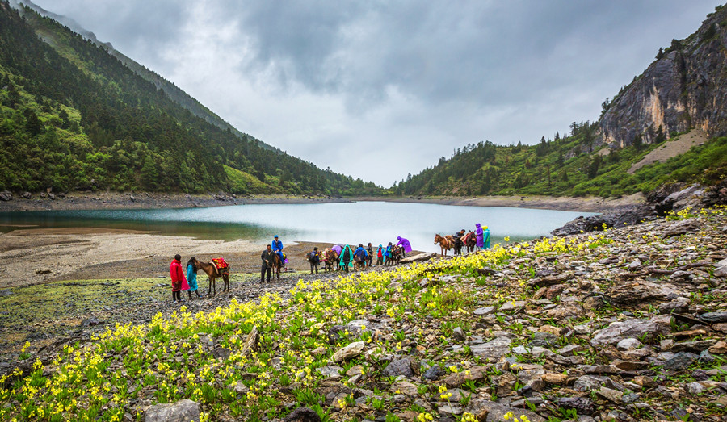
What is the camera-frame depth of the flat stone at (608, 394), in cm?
427.7
